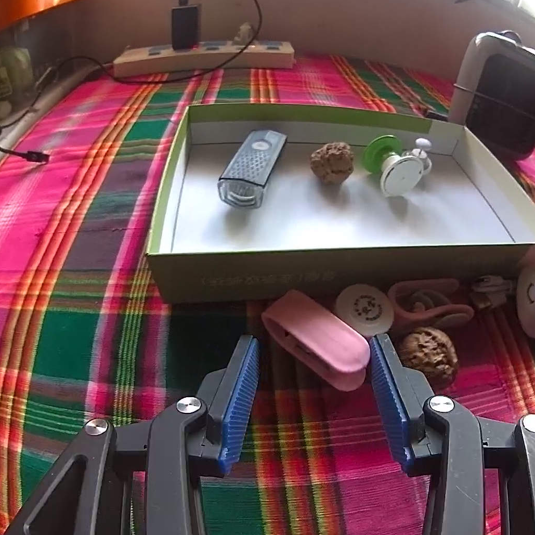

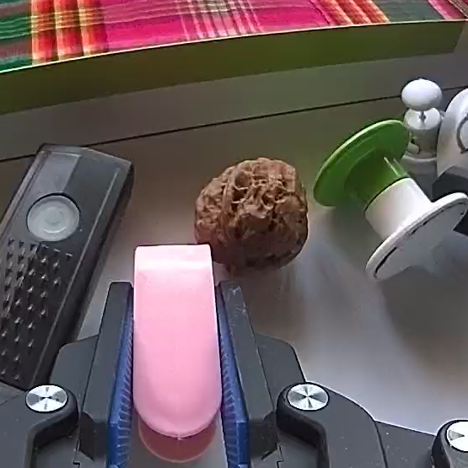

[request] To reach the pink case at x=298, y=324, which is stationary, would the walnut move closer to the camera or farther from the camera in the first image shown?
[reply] Closer
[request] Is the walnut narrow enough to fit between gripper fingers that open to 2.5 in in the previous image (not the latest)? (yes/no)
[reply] Yes
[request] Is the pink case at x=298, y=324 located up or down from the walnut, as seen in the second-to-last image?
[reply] Down
